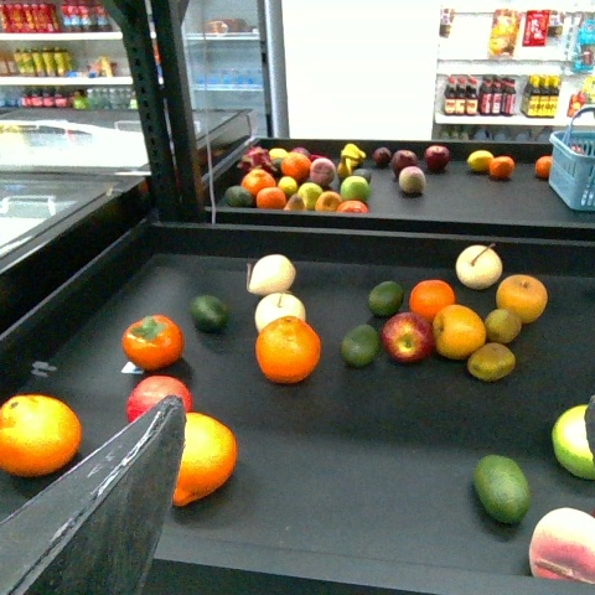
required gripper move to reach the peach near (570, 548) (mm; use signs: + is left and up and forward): -196, -338, 193
